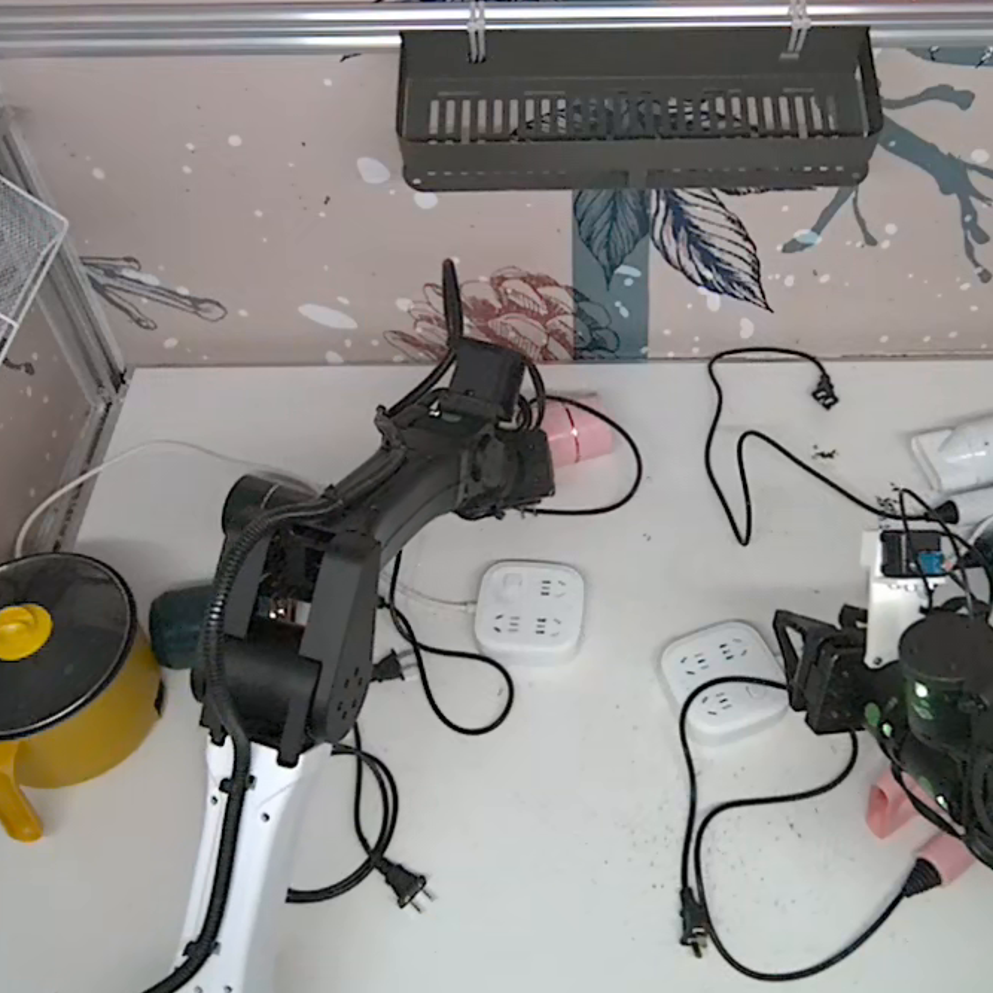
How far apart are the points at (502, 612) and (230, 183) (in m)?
0.512
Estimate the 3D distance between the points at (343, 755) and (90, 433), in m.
0.552
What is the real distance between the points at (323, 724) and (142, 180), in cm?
69.7
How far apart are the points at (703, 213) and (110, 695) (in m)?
0.729
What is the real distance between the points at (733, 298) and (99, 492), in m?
0.714
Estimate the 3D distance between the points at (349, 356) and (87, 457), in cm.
31.2
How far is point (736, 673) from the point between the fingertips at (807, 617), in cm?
15.1
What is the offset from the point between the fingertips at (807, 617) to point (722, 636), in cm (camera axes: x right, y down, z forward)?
-4.1, 4.1, 15.8
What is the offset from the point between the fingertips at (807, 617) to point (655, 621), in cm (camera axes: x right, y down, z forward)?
-9.9, 3.1, 18.2
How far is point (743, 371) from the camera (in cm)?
122.4
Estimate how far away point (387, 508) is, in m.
0.706
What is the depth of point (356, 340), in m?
1.253
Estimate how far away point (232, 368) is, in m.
1.241
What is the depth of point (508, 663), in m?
0.984
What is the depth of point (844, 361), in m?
1.254
